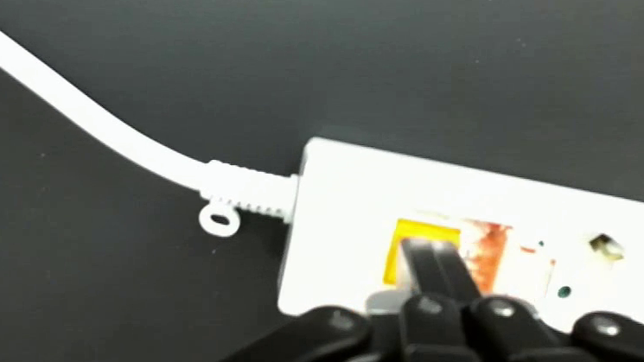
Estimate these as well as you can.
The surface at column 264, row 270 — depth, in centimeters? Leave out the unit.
23
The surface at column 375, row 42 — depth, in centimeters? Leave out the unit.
21
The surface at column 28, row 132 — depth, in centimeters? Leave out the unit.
21
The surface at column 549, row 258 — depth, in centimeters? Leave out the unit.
20
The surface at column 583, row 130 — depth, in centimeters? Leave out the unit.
22
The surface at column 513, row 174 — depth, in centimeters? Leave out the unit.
22
